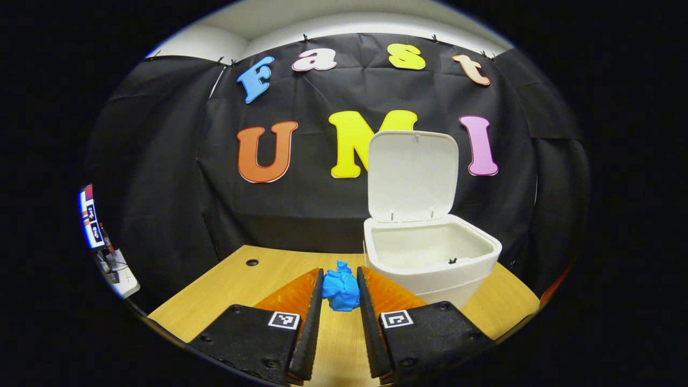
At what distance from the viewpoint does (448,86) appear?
52.4 cm

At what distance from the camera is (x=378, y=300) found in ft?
0.275

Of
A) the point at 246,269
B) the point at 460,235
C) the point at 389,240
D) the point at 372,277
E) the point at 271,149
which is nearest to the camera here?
the point at 372,277

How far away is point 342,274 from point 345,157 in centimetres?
52.8

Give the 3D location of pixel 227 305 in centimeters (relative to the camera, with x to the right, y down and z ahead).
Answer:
(-30.2, 32.0, 29.2)

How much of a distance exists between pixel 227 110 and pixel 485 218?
4.340 ft

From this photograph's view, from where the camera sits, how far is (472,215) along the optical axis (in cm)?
57.0

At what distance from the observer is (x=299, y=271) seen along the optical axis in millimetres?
506

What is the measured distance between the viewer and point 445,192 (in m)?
0.287

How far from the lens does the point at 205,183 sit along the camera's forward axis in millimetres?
638

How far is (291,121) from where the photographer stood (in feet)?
1.983

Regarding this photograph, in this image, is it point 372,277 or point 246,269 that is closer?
point 372,277

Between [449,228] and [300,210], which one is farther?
[300,210]

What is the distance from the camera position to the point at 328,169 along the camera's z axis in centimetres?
61.5

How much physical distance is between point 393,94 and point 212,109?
0.871 m

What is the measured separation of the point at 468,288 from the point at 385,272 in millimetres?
126

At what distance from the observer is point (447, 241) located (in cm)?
28.9

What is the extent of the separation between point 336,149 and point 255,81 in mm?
598

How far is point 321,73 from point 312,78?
0.145 feet

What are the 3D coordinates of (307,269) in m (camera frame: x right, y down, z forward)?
(-0.113, 0.269, 0.526)

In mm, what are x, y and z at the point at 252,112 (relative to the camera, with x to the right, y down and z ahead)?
(-400, -442, 605)

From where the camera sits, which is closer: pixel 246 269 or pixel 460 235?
pixel 460 235

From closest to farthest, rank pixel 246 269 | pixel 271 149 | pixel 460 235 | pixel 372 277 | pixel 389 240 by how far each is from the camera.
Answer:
pixel 372 277, pixel 460 235, pixel 389 240, pixel 246 269, pixel 271 149
